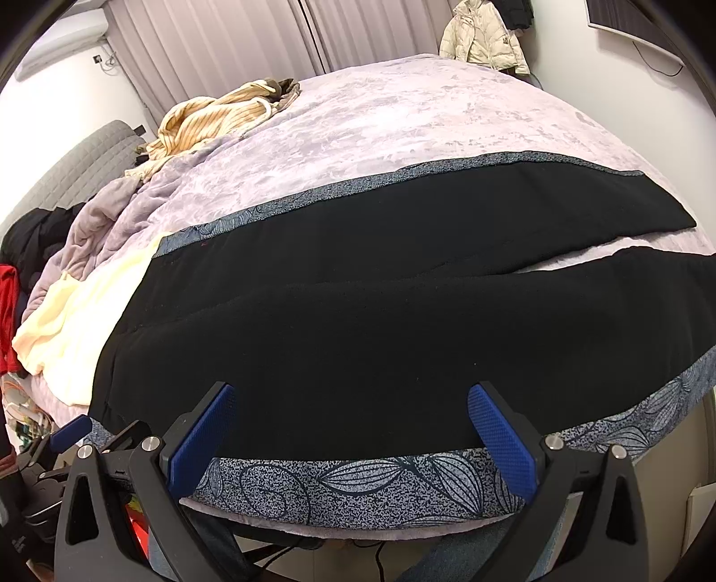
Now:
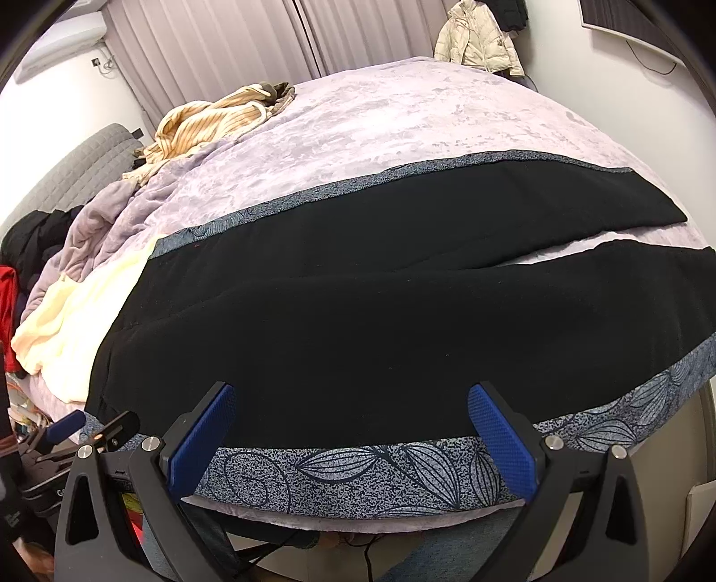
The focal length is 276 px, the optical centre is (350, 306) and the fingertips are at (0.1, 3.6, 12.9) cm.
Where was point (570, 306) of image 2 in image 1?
[592, 314]
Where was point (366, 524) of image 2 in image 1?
[385, 532]
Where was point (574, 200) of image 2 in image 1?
[591, 204]
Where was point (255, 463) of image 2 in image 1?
[273, 476]
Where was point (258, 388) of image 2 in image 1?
[274, 398]
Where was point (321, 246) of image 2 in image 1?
[335, 246]
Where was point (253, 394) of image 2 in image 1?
[268, 404]
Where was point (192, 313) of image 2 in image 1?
[201, 317]
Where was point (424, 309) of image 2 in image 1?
[446, 317]
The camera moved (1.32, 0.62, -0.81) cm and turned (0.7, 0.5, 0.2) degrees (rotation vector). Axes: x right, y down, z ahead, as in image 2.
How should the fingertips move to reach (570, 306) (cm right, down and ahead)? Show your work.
In image 1: (592, 314)
Lens distortion: too large to triangulate
Estimated depth ~ 13.5 cm
Right of the camera ~ 14.1 cm
Down from the camera ~ 0.0 cm
From the fingertips = (right, down, depth) - fingertips = (14.1, 0.0, 13.5) - (0.1, 3.6, 12.9) = (14.0, -3.6, 0.6) cm
Between the fingers? no
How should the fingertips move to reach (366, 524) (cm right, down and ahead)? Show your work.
In image 1: (385, 532)
Lens distortion: too large to triangulate
Estimated depth ~ 15.6 cm
Right of the camera ~ 1.1 cm
Down from the camera ~ 16.0 cm
From the fingertips = (right, down, depth) - fingertips = (1.1, 16.0, 15.6) - (0.1, 3.6, 12.9) = (1.0, 12.4, 2.7) cm
Between the fingers? no
